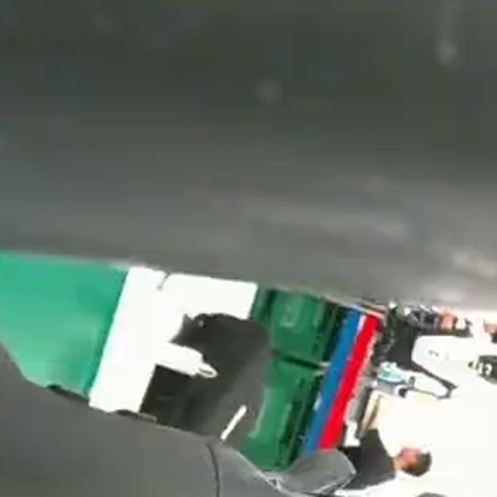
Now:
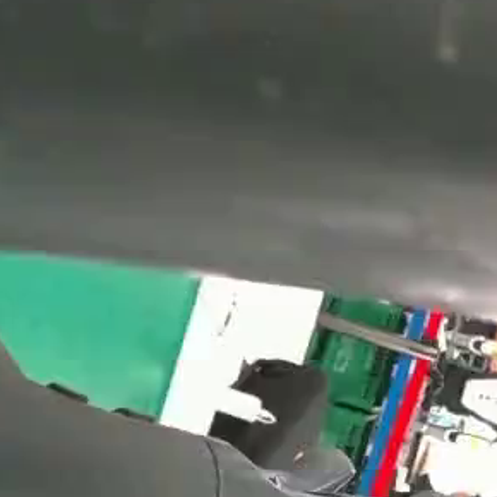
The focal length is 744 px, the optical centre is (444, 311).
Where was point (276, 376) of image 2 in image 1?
[219, 330]
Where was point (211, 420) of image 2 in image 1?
[151, 375]
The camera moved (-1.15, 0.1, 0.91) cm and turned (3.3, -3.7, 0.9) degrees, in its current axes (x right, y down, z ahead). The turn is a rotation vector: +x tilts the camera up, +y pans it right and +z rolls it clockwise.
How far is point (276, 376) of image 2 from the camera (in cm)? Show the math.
In image 1: (219, 330)
Lens distortion: small
With the camera's turn undone = (219, 330) rotated by (-3.3, 3.7, -0.9) degrees = (271, 375)
Shift in x = 271 - 276 = -5 px, too small to triangulate
Depth by eye ≈ 95.1 cm
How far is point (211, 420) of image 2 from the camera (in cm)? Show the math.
In image 1: (151, 375)
Lens distortion: small
With the camera's turn undone = (151, 375) rotated by (-3.3, 3.7, -0.9) degrees = (205, 421)
Shift in x = 205 - 211 = -6 px, too small to triangulate
Depth by eye ≈ 89.3 cm
